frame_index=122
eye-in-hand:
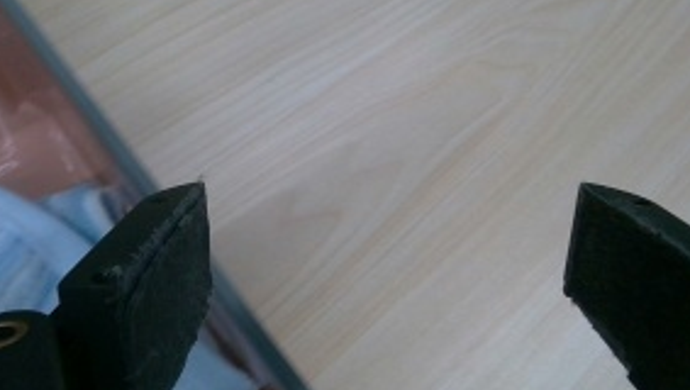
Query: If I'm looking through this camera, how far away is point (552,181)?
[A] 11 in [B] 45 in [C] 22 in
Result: A
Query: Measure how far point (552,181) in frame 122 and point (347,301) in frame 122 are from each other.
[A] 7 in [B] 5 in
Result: B
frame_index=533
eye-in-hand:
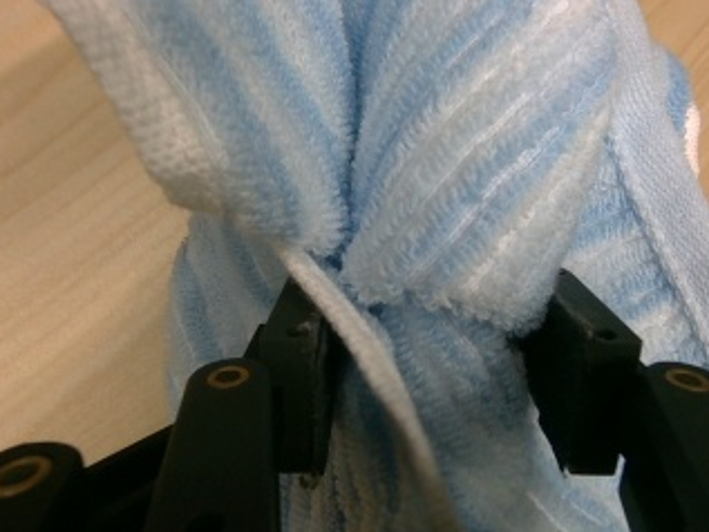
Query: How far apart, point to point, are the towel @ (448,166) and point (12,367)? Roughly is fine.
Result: 5 in.
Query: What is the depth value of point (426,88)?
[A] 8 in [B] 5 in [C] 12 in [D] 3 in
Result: D
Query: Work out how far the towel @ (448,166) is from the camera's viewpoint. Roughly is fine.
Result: 3 in.
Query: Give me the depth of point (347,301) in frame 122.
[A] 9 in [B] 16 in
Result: A
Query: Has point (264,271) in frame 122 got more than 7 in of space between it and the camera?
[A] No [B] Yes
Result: B
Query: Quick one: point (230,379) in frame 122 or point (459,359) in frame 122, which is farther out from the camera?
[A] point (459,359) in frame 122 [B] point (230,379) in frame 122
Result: A
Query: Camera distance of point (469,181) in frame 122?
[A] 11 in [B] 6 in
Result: A
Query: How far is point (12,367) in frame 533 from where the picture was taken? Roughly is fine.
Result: 6 in.
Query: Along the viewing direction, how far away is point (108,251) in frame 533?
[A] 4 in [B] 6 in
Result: B
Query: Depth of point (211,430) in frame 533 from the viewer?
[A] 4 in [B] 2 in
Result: B
